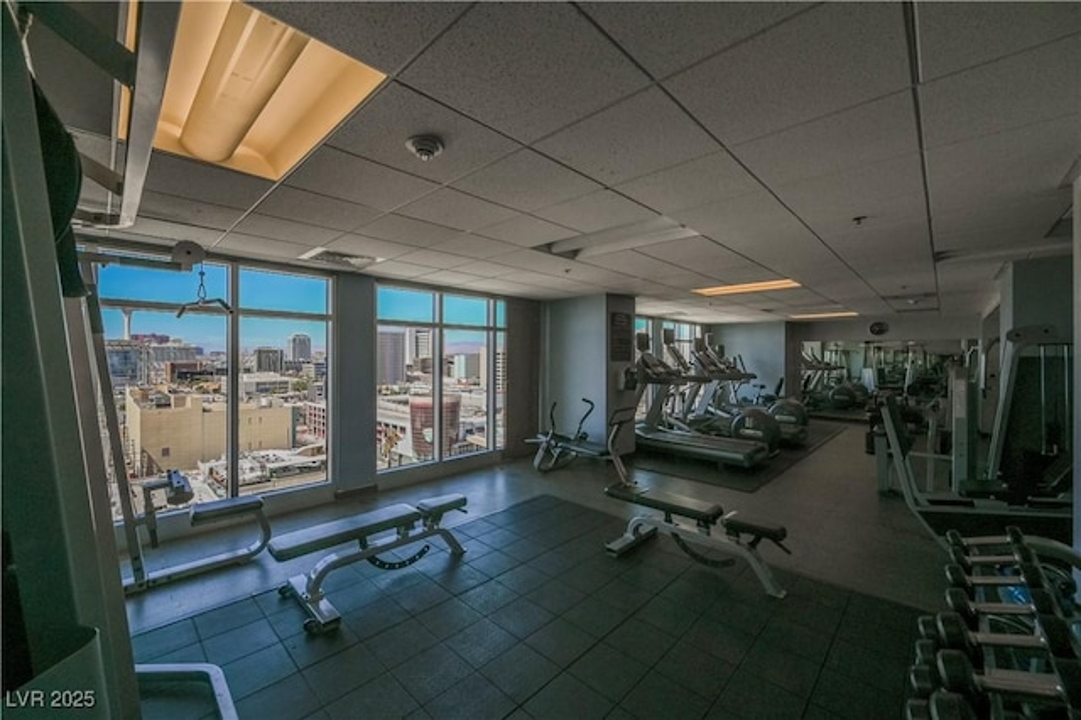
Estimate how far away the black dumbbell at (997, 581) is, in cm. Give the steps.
Endpoints: (946, 578), (1043, 581)
Actual size ~ 39.0 cm
Apparent size = sqrt((1043 - 946)**2 + (581 - 578)**2) = 97 px
Focal length ~ 420 px
Depth = focal length * actual size / apparent size = 420 * 39.0 / 97 = 168.9 cm
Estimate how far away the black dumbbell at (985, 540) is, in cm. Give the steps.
Endpoints: (946, 541), (1024, 537)
Actual size ~ 35.3 cm
Apparent size = sqrt((1024 - 946)**2 + (541 - 537)**2) = 78 px
Depth = focal length * actual size / apparent size = 420 * 35.3 / 78 = 190.1 cm
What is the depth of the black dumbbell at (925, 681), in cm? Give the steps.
Endpoints: (924, 665), (924, 698)
Actual size ~ 9.5 cm
Apparent size = 698 - 665 = 33 px
Depth = focal length * actual size / apparent size = 420 * 9.5 / 33 = 120.9 cm
